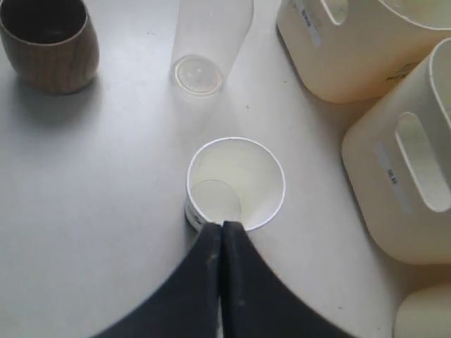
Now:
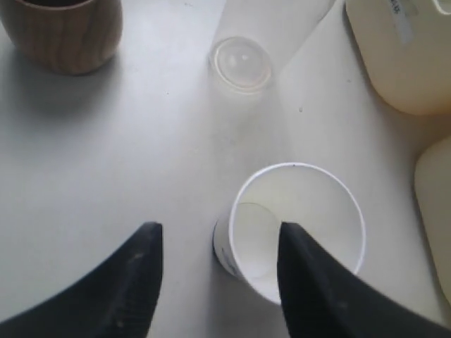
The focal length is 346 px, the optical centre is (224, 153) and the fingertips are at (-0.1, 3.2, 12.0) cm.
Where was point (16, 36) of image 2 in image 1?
[20, 66]
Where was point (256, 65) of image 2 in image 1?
[209, 75]
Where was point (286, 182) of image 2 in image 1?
[230, 155]
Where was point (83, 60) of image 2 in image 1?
[71, 82]
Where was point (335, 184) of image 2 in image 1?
[261, 150]
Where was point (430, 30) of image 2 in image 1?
[331, 37]
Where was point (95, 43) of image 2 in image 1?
[80, 67]
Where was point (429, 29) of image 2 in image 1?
[330, 36]
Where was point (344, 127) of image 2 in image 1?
[283, 118]
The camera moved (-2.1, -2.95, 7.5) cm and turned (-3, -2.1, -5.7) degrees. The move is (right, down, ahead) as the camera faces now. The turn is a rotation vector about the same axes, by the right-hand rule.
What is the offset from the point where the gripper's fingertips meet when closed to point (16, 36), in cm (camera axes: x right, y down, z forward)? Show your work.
Match in image 1: (20, 66)
Lens distortion: small
Corrected for the turn = (20, 66) rotated by (3, 2.1, 5.7) degrees = (44, 29)
Shift in x = 44 − 16 = 28 px
Pixels from centre = 44 − 224 = -180 px
Depth = (focal length × move right − pixels from centre × move ahead) ÷ shift = (346 × (-2.1) − (-180) × 7.5) ÷ 28 = (-726.6 − (-1350)) ÷ 28 = 623.4 ÷ 28 = 22.3 cm
Right of the camera ≈ -13.3 cm
Down from the camera ≈ -7.4 cm
From the fingertips = (right, down, depth) − fingertips = (-13.3, -7.4, 22.3) − (-0.1, 3.2, 12.0) = (-13.2, -10.6, 10.3) cm
Between the fingers? no
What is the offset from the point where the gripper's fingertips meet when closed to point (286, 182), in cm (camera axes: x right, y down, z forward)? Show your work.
Match in image 1: (230, 155)
Lens distortion: small
Corrected for the turn = (230, 155) rotated by (3, 2.1, 5.7) degrees = (243, 138)
Shift in y = 138 − 182 = -44 px
Pixels from centre = 138 − 153 = -15 px
Depth = (focal length × move down − pixels from centre × move ahead) ÷ shift = (346 × (-2.95) − (-15) × 7.5) ÷ (-44) = (-1020.7 − (-112.5)) ÷ (-44) = -908.2 ÷ (-44) = 20.6 cm
Right of the camera = (x − centre x) × depth ÷ focal length = (286 − 224) × 20.6 ÷ 346 = 3.7 cm
Down from the camera = (y − centre y) × depth ÷ focal length = (182 − 153) × 20.6 ÷ 346 = 1.7 cm
From the fingertips = (right, down, depth) − fingertips = (3.7, 1.7, 20.6) − (-0.1, 3.2, 12.0) = (3.8, -1.5, 8.6) cm
Between the fingers? no
